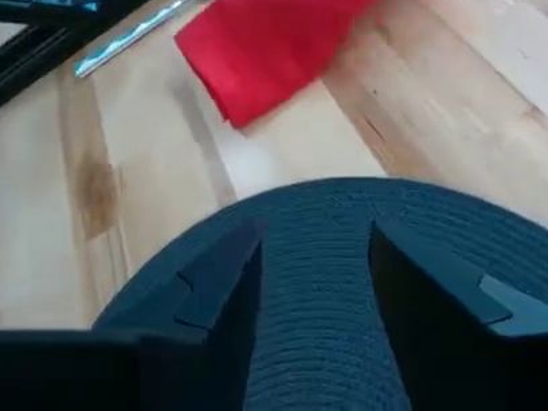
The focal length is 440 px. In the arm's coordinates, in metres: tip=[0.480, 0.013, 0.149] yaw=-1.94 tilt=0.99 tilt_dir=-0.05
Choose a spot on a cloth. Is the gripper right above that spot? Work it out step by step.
Cloth: at (258, 43)
Where the gripper would land: (432, 342)
Gap right in the picture ≈ -0.087 m
Gap up in the picture ≈ 0.217 m
Picture right, in the arm's axes = (cos(yaw), sin(yaw)) = (cos(-1.94), sin(-1.94)) = (-0.361, -0.933)
Picture up, in the arm's axes = (-sin(yaw), cos(yaw)) = (0.933, -0.361)
Move = gap right × picture right + gap up × picture up = -0.087 × (-0.361, -0.933) + 0.217 × (0.933, -0.361) = (0.234, 0.003) m
Target = tip + move = (0.480, 0.013) + (0.234, 0.003) = (0.714, 0.016) m
Length of the move = √(0.234² + 0.003²) = 0.234 m
Lined up (within 0.02 m)? 0.234 ≥ 0.02, so no
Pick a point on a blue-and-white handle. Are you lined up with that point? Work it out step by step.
Blue-and-white handle: at (92, 62)
Where the gripper would land: (432, 342)
Gap right in the picture ≈ -0.280 m
Gap up in the picture ≈ 0.281 m
Picture right, in the arm's axes = (cos(yaw), sin(yaw)) = (cos(-1.94), sin(-1.94)) = (-0.361, -0.933)
Picture up, in the arm's axes = (-sin(yaw), cos(yaw)) = (0.933, -0.361)
Move = gap right × picture right + gap up × picture up = -0.280 × (-0.361, -0.933) + 0.281 × (0.933, -0.361) = (0.363, 0.160) m
Target = tip + move = (0.480, 0.013) + (0.363, 0.160) = (0.843, 0.173) m
Length of the move = √(0.363² + 0.160²) = 0.397 m
Lined up (within 0.02 m)? 0.397 ≥ 0.02, so no
